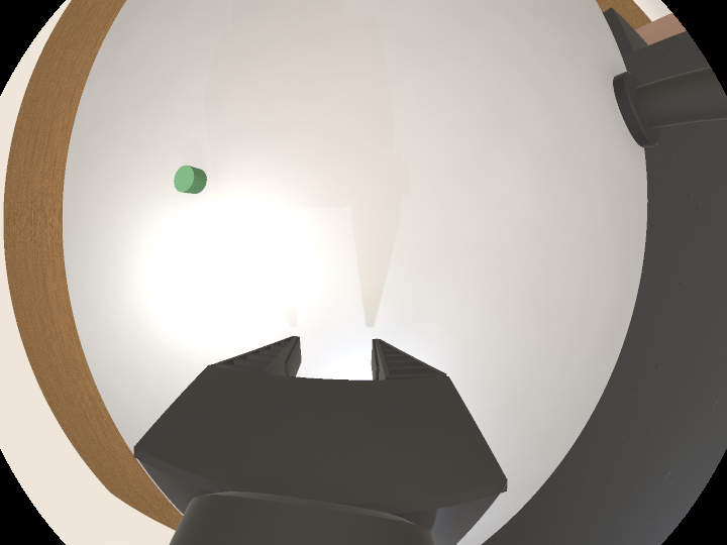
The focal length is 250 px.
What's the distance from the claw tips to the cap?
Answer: Approx. 12.8 cm
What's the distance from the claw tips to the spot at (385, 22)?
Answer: Approx. 21.5 cm
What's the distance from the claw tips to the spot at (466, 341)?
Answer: Approx. 8.7 cm
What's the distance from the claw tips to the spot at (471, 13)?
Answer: Approx. 26.3 cm
